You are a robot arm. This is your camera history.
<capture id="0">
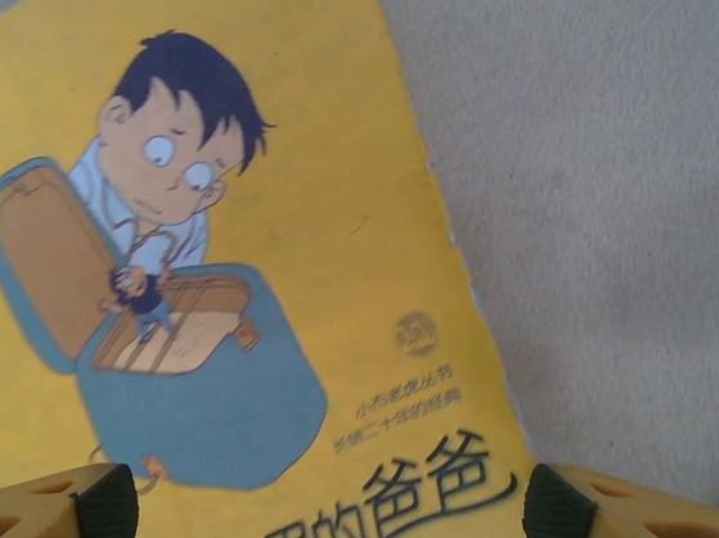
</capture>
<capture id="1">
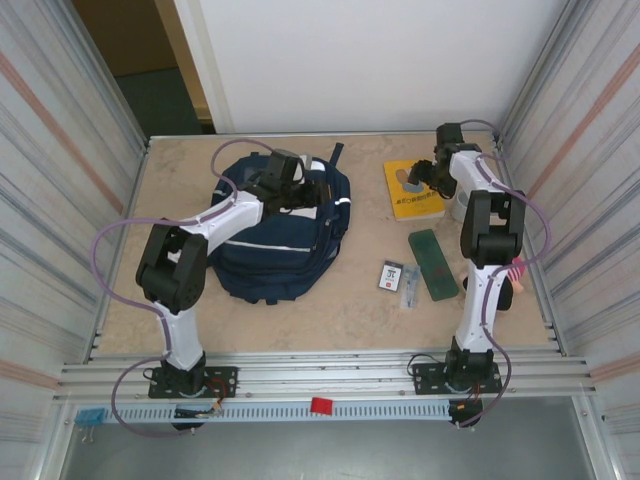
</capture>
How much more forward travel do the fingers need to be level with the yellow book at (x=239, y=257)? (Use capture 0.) 38 mm
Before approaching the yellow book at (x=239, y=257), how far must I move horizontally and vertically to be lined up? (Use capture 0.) left 21 mm, up 31 mm
